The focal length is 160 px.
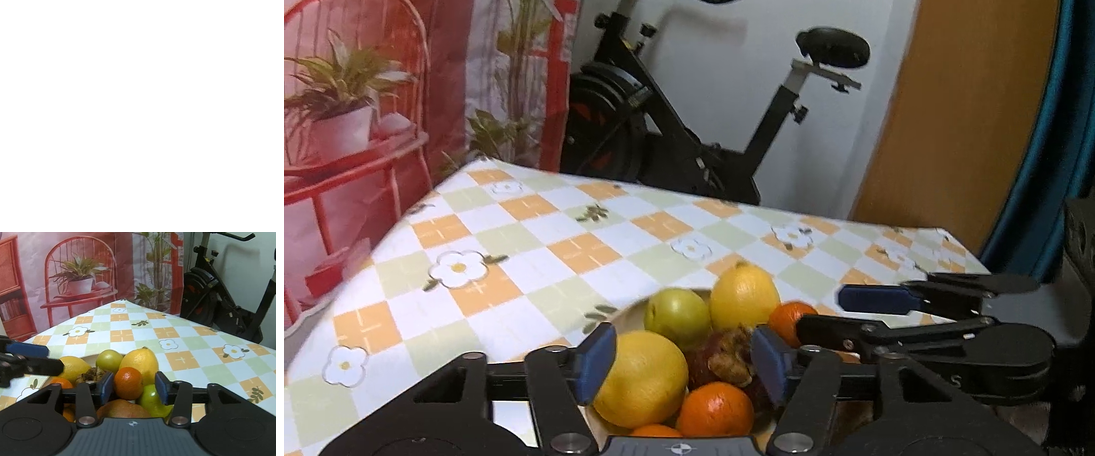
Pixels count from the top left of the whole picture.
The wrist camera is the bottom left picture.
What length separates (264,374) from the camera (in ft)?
0.80

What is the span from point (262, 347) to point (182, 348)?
8.90 inches

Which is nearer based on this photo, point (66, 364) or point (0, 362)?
point (0, 362)

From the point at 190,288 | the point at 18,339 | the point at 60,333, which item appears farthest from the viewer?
the point at 190,288

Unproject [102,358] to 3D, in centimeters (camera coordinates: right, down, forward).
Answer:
(-5.5, 2.2, 23.9)

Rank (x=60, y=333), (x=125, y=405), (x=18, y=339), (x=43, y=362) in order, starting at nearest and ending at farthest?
(x=43, y=362)
(x=125, y=405)
(x=60, y=333)
(x=18, y=339)

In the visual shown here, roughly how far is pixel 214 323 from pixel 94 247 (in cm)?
97.0

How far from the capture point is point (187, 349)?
1.084ft

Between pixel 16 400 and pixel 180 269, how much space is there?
1.15 meters

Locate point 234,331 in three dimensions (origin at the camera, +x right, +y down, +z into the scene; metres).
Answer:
(0.639, -0.076, 0.913)

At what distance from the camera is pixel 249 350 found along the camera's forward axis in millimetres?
317

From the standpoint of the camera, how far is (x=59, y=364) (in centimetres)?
14.0

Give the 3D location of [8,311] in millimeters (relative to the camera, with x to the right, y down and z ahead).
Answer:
(-724, -169, 659)

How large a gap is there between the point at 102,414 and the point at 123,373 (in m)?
0.05

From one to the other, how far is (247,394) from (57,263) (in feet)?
3.02

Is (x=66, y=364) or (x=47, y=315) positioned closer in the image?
(x=66, y=364)

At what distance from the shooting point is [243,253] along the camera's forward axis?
85.9 cm

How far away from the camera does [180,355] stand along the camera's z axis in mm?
314

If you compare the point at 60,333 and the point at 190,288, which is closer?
the point at 60,333

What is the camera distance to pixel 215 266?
3.803ft

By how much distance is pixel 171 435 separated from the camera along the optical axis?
0.05 metres

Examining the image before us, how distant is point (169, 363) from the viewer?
0.962 ft
